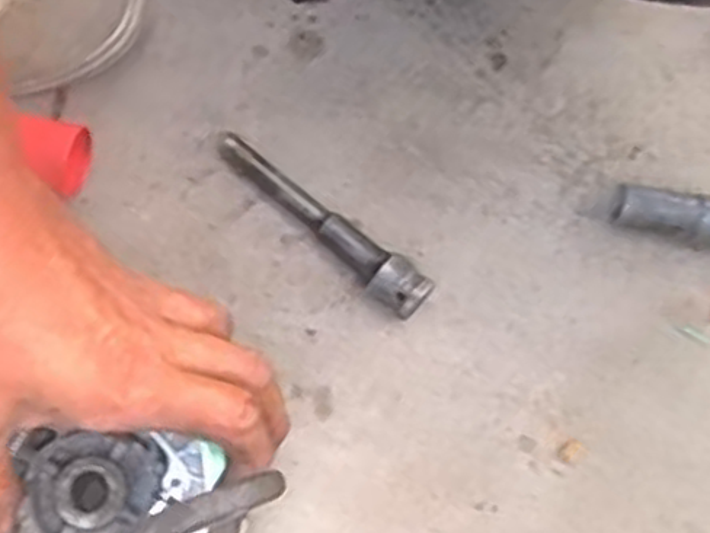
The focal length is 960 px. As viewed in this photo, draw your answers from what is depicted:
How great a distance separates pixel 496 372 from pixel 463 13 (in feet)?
0.611

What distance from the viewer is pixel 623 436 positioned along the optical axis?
44.4cm

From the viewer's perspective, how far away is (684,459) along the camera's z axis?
0.445m

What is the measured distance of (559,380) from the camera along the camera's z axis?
44.9 centimetres

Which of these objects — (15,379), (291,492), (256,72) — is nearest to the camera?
(15,379)

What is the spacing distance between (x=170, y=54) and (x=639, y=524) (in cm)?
31.4

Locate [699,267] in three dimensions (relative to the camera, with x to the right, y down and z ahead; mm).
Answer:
(164, 0, 470)

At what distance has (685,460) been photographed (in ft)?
1.459

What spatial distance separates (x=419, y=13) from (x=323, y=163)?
9.8cm

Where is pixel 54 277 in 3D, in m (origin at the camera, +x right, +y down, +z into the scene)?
(-0.099, 0.004, 0.310)

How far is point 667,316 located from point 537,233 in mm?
71

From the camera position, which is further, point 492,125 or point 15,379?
point 492,125

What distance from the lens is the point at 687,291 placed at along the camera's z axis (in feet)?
1.534

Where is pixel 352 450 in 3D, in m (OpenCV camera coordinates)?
(-0.001, 0.082, 0.431)

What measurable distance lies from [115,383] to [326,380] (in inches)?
5.47

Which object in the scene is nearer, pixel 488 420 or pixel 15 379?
pixel 15 379

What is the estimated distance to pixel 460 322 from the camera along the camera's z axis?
1.490 feet

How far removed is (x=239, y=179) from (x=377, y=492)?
0.528 feet

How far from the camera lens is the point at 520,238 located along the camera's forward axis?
18.37 inches

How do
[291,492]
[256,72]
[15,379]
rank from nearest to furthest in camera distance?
[15,379], [291,492], [256,72]

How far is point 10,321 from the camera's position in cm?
29.7

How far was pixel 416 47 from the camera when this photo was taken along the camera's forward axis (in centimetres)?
49.3

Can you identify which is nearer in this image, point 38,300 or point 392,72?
point 38,300
